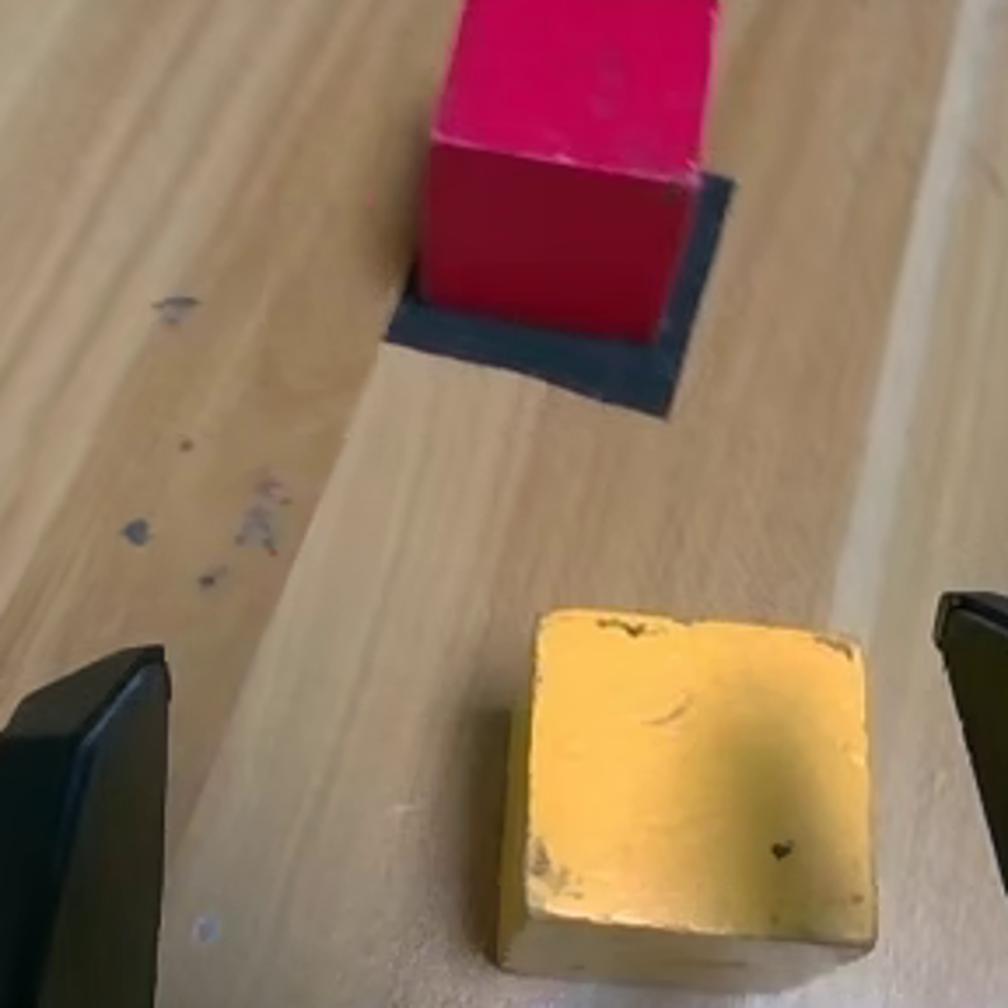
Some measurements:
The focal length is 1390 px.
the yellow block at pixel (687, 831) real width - 41 mm.
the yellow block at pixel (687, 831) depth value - 156 mm.
